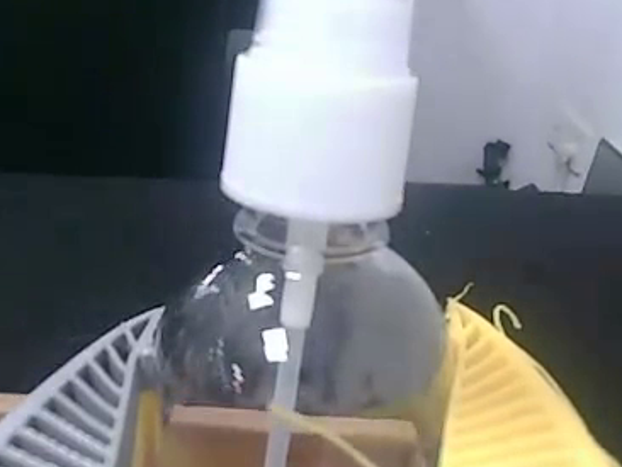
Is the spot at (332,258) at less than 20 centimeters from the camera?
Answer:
Yes
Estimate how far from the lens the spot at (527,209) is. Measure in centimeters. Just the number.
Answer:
36
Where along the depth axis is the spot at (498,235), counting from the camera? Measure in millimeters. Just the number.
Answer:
334
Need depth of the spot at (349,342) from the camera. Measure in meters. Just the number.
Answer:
0.10
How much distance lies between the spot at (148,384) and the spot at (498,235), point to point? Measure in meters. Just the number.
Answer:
0.25
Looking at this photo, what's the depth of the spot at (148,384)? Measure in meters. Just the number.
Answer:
0.11
